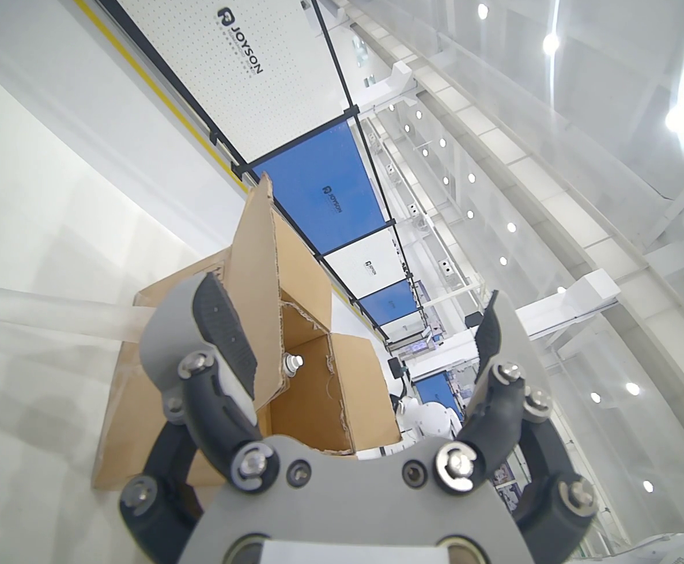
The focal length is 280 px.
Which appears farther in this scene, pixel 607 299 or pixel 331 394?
pixel 607 299

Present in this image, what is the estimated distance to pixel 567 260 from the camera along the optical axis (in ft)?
16.010

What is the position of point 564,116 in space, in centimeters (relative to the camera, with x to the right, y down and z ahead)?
(398.6, -298.4, 447.8)

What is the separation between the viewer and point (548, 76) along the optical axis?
4.336m

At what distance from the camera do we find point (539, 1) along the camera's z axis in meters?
3.772

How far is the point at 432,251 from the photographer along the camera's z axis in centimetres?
715.4

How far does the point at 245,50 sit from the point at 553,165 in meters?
5.877

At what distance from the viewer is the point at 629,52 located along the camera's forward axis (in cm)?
305.5

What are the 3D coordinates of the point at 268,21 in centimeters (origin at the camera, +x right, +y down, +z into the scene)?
(-46.1, -161.7, 163.1)

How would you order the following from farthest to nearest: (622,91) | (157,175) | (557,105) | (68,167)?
(557,105) → (622,91) → (157,175) → (68,167)

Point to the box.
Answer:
(304, 350)

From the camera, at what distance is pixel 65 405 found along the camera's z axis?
26.6 cm

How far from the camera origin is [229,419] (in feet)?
0.245

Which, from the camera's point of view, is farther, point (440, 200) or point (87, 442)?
point (440, 200)

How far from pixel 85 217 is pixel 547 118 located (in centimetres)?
676.2

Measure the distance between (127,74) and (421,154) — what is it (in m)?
7.722

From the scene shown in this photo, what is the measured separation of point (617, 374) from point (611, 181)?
3.489 metres

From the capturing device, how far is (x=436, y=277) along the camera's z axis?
693.5cm
